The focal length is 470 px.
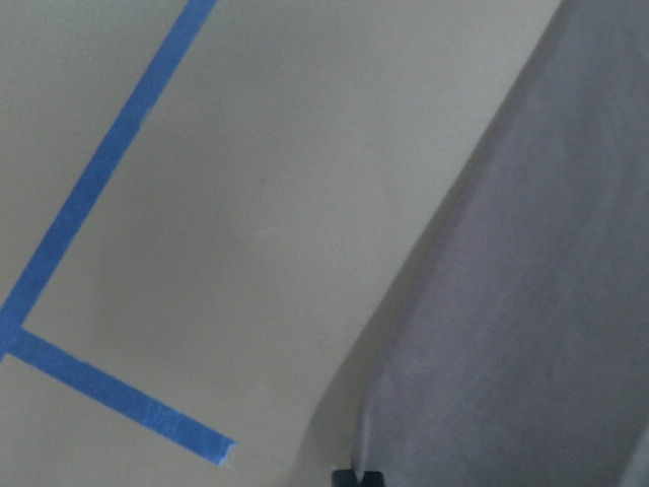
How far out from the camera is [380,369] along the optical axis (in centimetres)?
17.7

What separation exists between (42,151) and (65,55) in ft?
0.133

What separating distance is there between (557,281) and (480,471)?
7.8cm

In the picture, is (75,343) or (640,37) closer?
(75,343)

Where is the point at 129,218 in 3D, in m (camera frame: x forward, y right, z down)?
(0.182, -0.076, -0.011)

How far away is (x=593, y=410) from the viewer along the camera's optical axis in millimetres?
180

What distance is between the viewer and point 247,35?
0.192 meters

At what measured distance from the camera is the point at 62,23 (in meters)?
0.190

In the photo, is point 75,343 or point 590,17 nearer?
point 75,343

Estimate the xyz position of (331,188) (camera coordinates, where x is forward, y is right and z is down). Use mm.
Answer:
(186, 2, -23)

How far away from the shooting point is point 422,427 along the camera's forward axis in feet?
0.579

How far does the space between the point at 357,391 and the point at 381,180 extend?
0.269 ft

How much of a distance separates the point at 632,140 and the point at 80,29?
22.9 cm

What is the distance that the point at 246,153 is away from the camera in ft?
0.612

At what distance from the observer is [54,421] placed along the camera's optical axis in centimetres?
17.3

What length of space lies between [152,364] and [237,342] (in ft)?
0.106

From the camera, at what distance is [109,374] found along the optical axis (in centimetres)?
17.5

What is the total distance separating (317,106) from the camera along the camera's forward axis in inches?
7.46

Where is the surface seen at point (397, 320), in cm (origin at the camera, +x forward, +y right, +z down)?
(18.1, 2.8, 2.8)

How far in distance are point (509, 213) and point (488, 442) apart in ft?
0.290
